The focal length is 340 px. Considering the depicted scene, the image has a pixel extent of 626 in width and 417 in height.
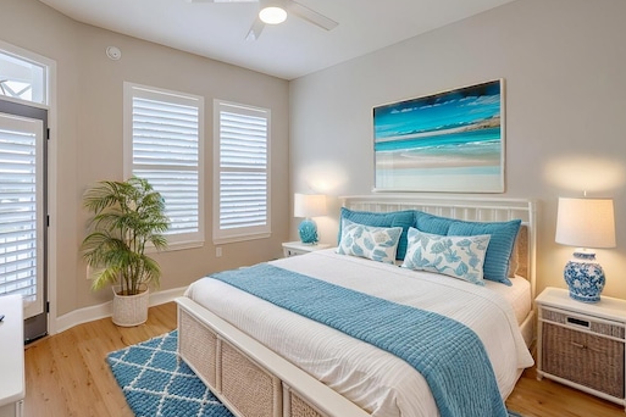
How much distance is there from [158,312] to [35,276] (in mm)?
1191

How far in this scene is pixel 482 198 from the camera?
3.12 meters

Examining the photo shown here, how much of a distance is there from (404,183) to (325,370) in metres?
2.52

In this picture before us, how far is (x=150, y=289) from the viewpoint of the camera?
3.68 metres

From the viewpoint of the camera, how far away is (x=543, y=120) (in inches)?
111

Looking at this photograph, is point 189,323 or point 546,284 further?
point 546,284

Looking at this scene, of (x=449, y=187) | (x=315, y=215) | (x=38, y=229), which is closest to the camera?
(x=38, y=229)

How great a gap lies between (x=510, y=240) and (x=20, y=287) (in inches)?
150

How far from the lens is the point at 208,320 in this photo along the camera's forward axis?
215cm

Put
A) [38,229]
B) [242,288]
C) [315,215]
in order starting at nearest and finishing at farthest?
[242,288] < [38,229] < [315,215]

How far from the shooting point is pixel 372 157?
3.95 meters

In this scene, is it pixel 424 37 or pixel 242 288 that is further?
pixel 424 37

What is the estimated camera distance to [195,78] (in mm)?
3854

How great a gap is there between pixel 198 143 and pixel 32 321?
230cm

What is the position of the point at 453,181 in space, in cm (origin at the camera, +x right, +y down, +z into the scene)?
(131, -27, 332)

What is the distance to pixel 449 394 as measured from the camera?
57.3 inches

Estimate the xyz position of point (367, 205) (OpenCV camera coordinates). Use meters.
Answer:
(0.62, -0.05, 3.99)

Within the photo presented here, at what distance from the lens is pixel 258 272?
2640 millimetres

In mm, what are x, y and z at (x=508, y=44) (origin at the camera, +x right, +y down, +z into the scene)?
(1634, -1392, 2939)

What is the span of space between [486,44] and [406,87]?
0.79 m

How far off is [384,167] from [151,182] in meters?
2.57

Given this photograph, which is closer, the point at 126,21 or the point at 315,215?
the point at 126,21

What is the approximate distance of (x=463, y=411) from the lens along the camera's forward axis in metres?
1.51
